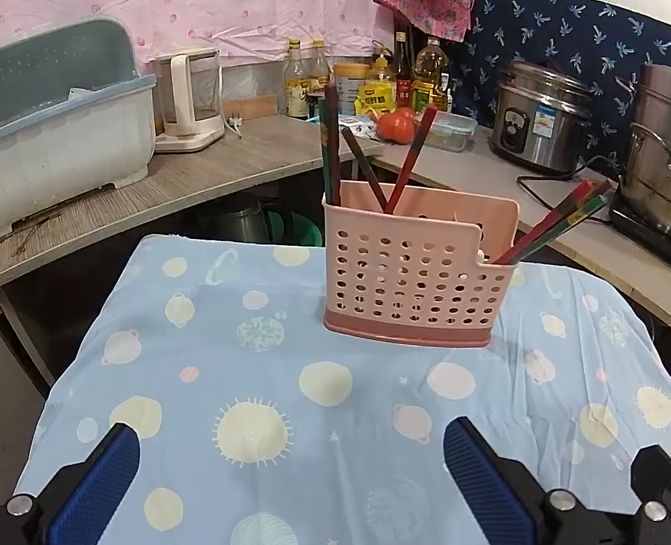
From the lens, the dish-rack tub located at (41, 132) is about 16 inches away.
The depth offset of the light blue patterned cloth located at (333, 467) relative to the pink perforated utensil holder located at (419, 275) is -3 inches.
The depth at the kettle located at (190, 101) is 27 inches.
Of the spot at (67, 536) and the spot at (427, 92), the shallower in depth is the spot at (67, 536).
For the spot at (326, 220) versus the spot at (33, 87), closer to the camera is the spot at (326, 220).
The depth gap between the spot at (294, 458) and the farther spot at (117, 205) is 10 inches.
